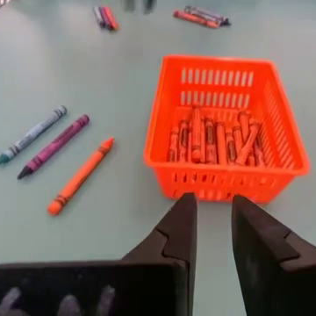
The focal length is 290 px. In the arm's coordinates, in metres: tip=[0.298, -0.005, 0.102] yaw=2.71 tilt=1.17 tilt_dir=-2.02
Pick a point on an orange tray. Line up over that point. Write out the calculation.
Orange tray: at (225, 64)
Where the gripper would land: (199, 307)
Error right in the picture ≈ 0.025 m
Error up in the picture ≈ 0.208 m
Picture right, in the arm's axes = (cos(yaw), sin(yaw)) = (cos(2.71), sin(2.71)) = (-0.908, 0.418)
Picture up, in the arm's axes = (-sin(yaw), cos(yaw)) = (-0.418, -0.908)
Move = error right × picture right + error up × picture up = 0.025 × (-0.908, 0.418) + 0.208 × (-0.418, -0.908) = (-0.110, -0.178) m
Goal = tip + move = (0.298, -0.005) + (-0.110, -0.178) = (0.188, -0.183) m
Length of the move = √((-0.110)² + (-0.178)²) = 0.209 m
Lined up to begin with (within 0.02 m)? 0.209 ≥ 0.02, so no
